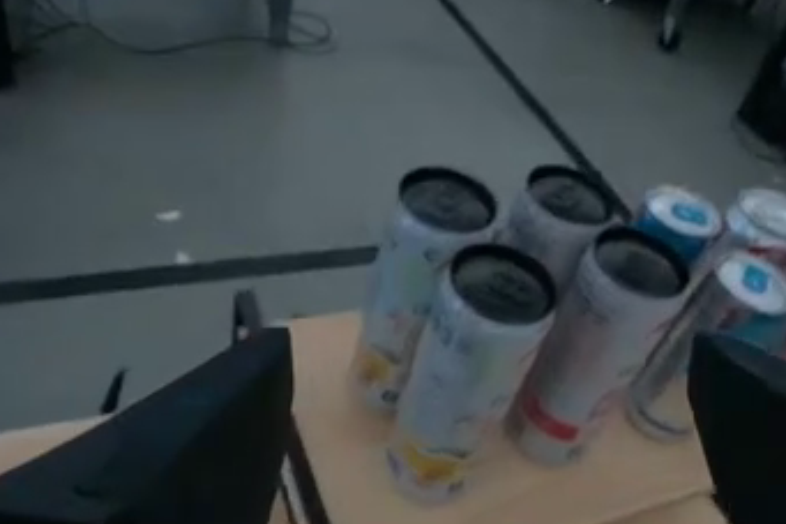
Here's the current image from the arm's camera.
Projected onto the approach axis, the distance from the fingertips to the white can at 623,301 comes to 25.0 centimeters.
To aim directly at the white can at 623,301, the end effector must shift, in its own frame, down.
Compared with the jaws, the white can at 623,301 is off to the right.
